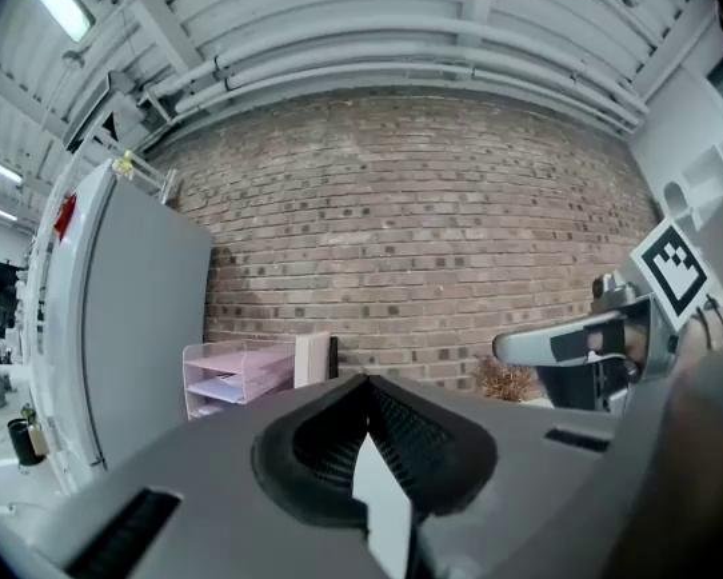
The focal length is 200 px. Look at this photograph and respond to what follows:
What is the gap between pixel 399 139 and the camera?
2.759 ft

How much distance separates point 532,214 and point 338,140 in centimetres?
102.3

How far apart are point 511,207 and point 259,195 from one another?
119.6 centimetres

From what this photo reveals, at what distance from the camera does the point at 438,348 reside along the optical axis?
2.325 feet

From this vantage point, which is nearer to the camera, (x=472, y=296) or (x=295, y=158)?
(x=472, y=296)

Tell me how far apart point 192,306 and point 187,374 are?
1.079ft

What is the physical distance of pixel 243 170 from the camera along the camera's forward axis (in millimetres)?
894

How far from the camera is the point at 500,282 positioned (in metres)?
0.72

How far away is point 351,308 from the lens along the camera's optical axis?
754mm

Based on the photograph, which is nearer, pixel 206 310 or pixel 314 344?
pixel 314 344

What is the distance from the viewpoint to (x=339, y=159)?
2.785ft

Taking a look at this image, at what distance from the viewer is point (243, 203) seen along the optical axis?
86.2 centimetres

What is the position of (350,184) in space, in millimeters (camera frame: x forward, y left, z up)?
(825, 51, 465)

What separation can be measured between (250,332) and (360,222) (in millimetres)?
654

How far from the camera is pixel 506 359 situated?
11.9 cm

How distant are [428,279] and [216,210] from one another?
109.0 centimetres

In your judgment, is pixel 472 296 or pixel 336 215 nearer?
pixel 472 296

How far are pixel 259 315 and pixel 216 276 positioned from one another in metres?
0.30

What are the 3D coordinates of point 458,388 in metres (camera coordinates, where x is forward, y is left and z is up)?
(0.680, -0.363, -0.379)

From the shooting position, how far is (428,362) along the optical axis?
2.312 ft

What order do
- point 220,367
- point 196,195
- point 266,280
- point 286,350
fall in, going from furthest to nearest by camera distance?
point 196,195, point 266,280, point 286,350, point 220,367

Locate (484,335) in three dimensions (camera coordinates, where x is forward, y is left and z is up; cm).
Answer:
(69.8, -47.3, -18.2)

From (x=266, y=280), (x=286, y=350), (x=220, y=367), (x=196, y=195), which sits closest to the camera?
(x=220, y=367)
